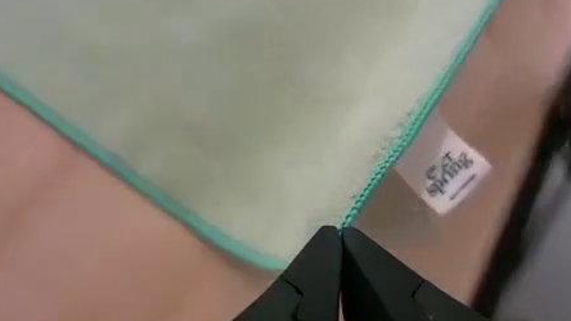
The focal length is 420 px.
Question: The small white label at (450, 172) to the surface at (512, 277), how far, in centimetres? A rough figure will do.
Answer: Roughly 8 cm

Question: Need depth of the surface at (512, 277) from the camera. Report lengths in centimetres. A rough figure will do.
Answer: Roughly 26 cm

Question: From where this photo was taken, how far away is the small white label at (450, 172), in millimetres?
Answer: Roughly 257 mm

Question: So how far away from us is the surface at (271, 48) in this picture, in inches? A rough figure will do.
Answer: Roughly 9 in

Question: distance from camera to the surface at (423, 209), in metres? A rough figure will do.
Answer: Roughly 0.25 m

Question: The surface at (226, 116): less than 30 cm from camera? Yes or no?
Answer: Yes

